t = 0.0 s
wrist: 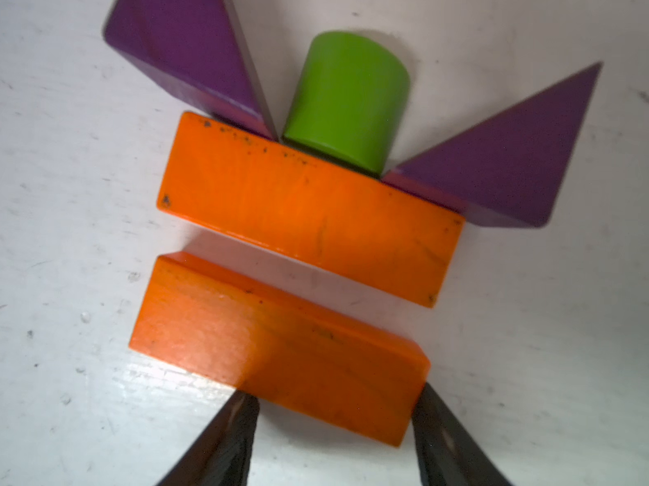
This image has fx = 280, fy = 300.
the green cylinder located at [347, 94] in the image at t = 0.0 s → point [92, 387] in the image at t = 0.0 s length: 12.7 cm
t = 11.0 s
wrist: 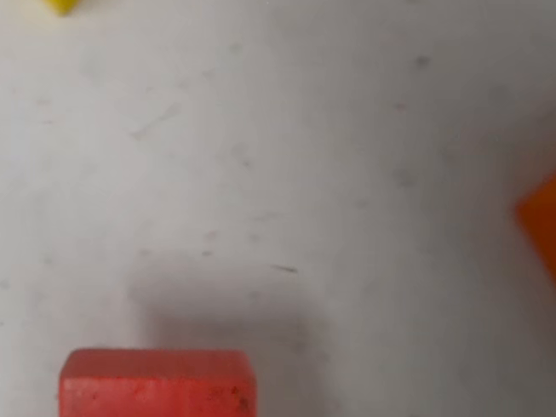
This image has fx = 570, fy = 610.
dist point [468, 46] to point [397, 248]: 4.6 cm
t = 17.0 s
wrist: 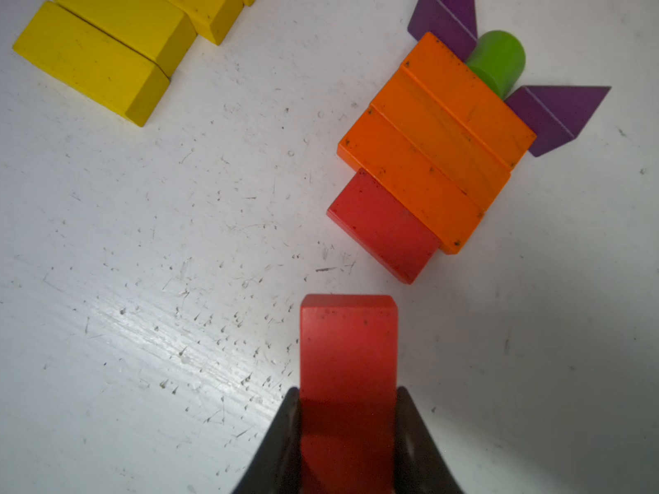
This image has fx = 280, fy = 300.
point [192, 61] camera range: 16.4 cm
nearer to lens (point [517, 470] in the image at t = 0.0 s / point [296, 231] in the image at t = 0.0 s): Point [296, 231] in the image at t = 0.0 s
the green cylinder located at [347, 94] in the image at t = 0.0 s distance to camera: 7.8 cm
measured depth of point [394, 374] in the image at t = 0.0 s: 8.5 cm
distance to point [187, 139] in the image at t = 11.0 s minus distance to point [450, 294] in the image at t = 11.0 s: -2.0 cm
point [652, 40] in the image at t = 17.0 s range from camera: 18.7 cm
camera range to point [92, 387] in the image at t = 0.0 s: 10.2 cm
